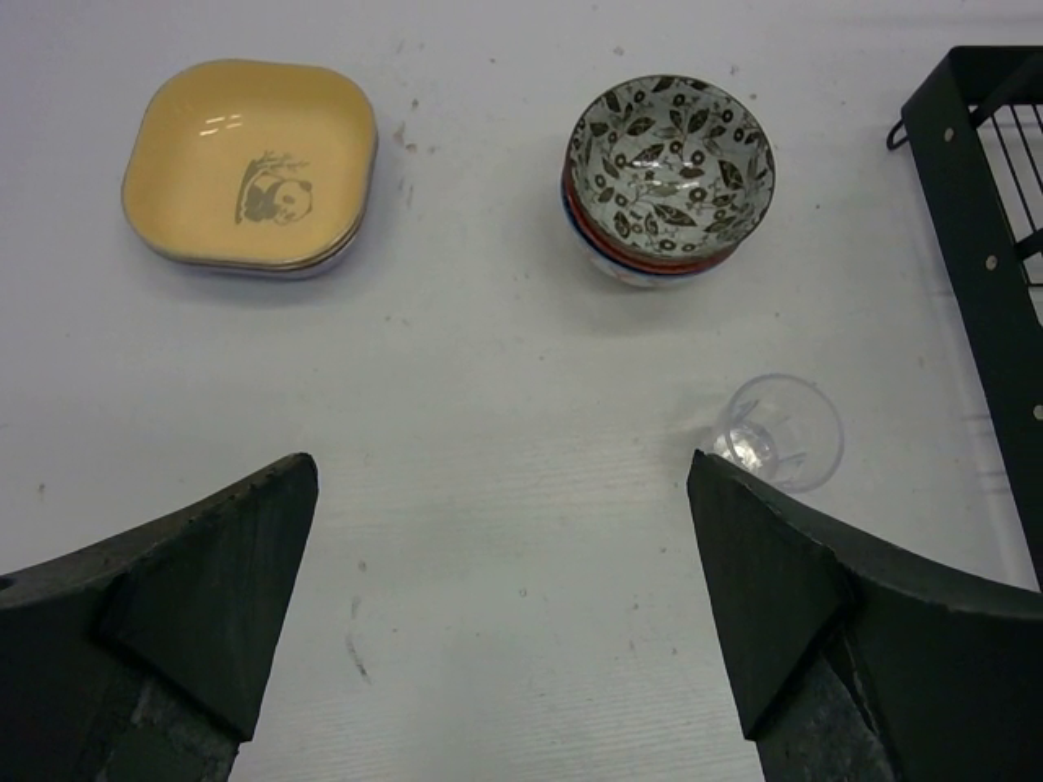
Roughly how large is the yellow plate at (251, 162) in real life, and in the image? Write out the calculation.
True size ≈ 14.3 cm
Edge pixels: (135, 151), (369, 178)
Size in pixels = √((369 - 135)² + (178 - 151)²) = 236 px
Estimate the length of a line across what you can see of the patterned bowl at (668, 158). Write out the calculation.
True size ≈ 11.6 cm
Edge pixels: (599, 98), (740, 240)
Size in pixels = √((740 - 599)² + (240 - 98)²) = 200 px
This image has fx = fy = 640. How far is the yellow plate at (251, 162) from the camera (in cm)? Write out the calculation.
Depth = focal length · true size / size in pixels = 640 · 14.3 / 236 = 38.8 cm
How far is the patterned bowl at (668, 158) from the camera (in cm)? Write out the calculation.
Depth = focal length · true size / size in pixels = 640 · 11.6 / 200 = 37.1 cm
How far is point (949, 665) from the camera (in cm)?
6.3
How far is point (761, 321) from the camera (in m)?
0.424
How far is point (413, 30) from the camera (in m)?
0.482
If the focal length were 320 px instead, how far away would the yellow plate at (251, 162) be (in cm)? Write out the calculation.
Depth = focal length · true size / size in pixels = 320 · 14.3 / 236 = 19.4 cm
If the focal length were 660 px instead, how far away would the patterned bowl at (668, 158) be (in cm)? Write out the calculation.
Depth = focal length · true size / size in pixels = 660 · 11.6 / 200 = 38.3 cm
